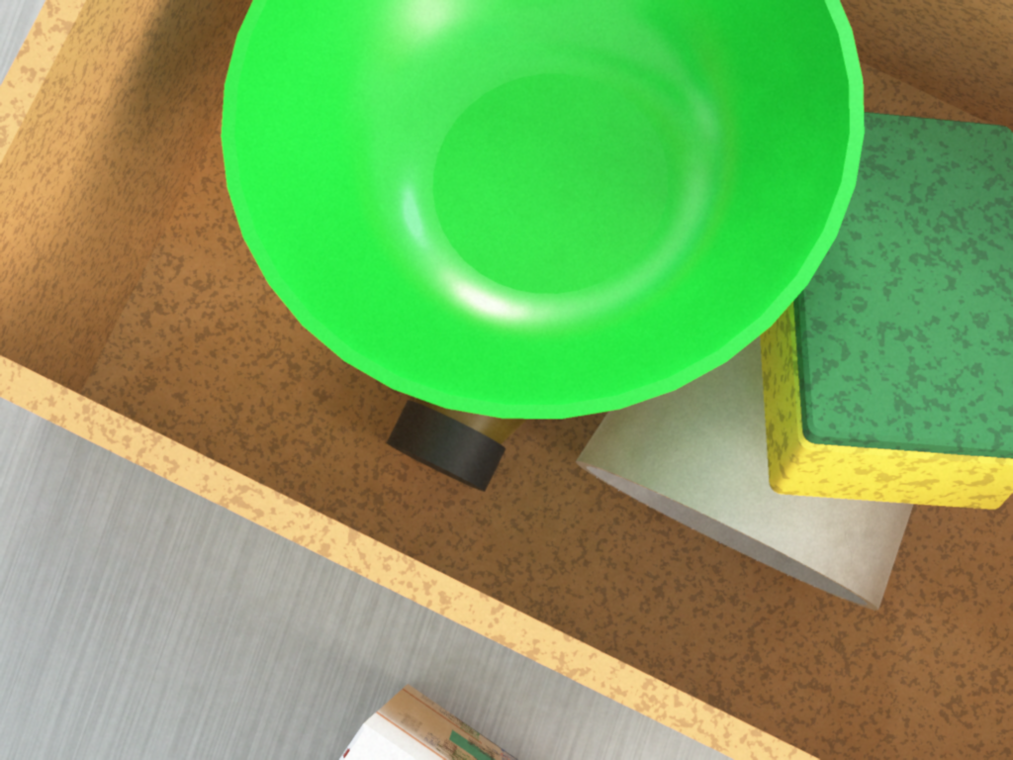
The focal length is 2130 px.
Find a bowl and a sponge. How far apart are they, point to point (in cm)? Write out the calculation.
Bowl: pixel (540, 185), depth: about 50.8 cm
Sponge: pixel (904, 329), depth: about 47.3 cm
Offset in the image plane: about 8.8 cm
Depth offset = 50.8 - 47.3 = 3.5 cm
Total distance = sqrt(offset in the image plane^2 + depth offset^2) = sqrt(8.8^2 + 3.5^2) = 9.5 cm
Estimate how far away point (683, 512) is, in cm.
59.4
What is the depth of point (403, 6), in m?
0.508
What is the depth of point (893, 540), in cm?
53.6
